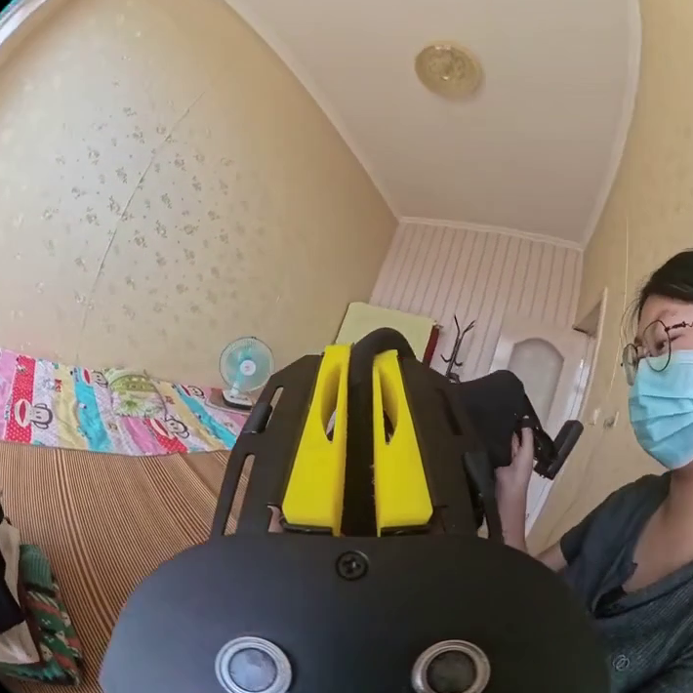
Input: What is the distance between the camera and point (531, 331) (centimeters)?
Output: I'd estimate 233.3 cm.
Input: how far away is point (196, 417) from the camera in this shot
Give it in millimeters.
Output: It's about 1376 mm away.
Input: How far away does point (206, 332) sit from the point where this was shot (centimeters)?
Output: 175.7 cm from the camera.
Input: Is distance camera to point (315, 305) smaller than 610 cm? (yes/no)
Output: Yes.
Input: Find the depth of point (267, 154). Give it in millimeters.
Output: Depth: 1661 mm.
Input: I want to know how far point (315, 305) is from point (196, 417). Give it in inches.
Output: Approximately 60.1 in.
